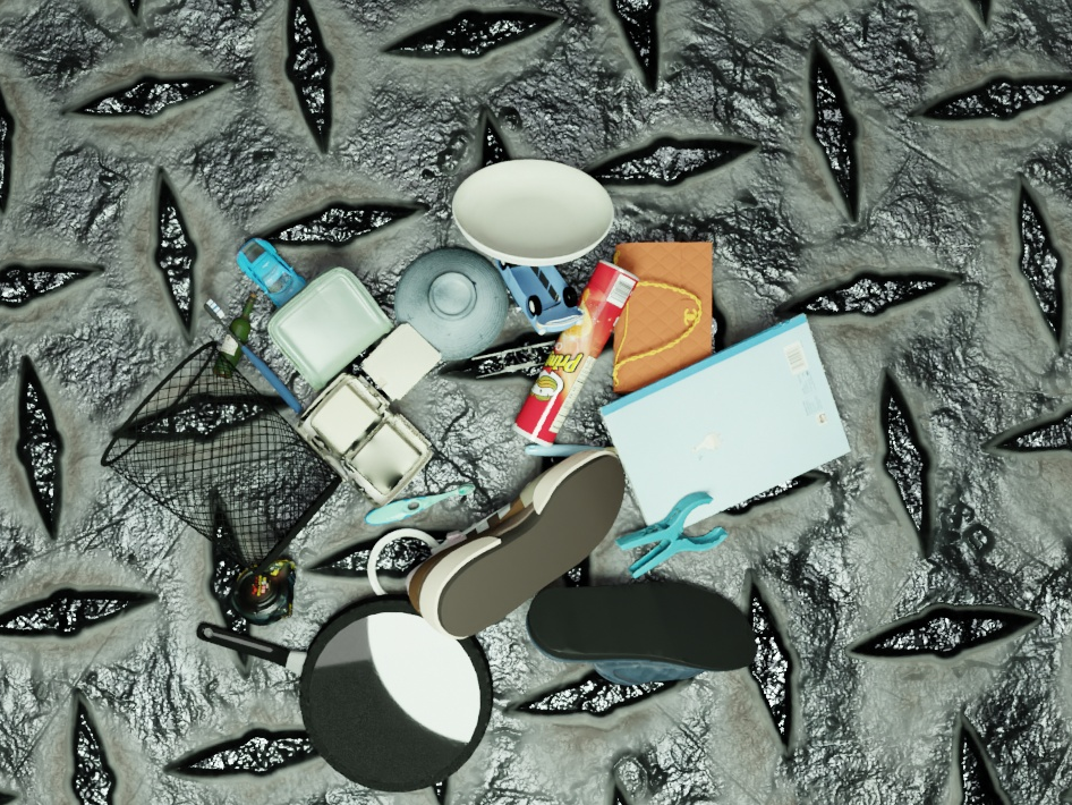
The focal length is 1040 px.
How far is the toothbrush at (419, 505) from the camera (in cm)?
121.8
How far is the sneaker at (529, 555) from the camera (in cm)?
117.8
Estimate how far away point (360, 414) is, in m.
1.18
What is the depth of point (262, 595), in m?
1.18
